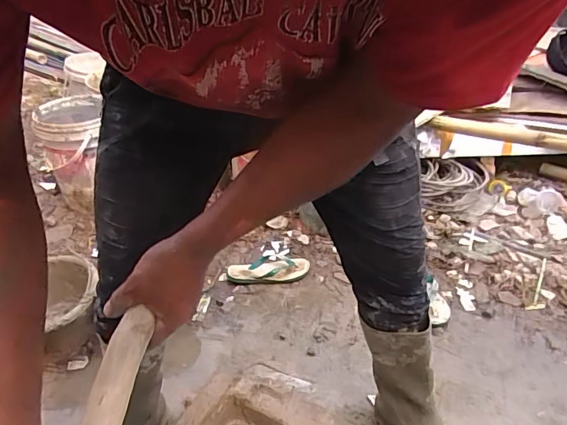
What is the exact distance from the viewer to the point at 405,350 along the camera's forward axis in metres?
0.81

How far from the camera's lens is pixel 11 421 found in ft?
1.03

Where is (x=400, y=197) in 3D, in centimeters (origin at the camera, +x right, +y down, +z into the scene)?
(17.6, -2.2, 67.1)

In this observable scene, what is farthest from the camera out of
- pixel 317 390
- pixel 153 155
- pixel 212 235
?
pixel 317 390

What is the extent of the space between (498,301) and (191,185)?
3.654 ft

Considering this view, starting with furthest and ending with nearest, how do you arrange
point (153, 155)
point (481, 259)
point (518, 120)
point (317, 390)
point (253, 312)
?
point (518, 120), point (481, 259), point (253, 312), point (317, 390), point (153, 155)

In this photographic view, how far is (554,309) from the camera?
1.33 m

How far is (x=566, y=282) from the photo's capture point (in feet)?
4.64

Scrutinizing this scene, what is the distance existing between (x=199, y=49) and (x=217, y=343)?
976mm

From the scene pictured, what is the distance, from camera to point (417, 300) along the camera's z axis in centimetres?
77.1

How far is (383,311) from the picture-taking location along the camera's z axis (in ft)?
2.56

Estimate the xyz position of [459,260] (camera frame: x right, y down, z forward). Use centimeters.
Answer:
(58.9, 16.0, 149.3)

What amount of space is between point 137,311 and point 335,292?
0.99m

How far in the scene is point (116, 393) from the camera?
40.7 centimetres

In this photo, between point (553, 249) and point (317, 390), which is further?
point (553, 249)

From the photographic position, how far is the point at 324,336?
121.6cm

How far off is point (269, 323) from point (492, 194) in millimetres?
1142

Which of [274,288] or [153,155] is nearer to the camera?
[153,155]

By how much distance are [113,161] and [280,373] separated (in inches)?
28.31

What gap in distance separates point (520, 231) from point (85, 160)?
5.286 ft

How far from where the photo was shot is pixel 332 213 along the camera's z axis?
0.73 metres

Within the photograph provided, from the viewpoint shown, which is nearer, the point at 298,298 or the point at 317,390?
the point at 317,390

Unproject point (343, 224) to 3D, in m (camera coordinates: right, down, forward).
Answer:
(0.096, 0.019, 0.713)
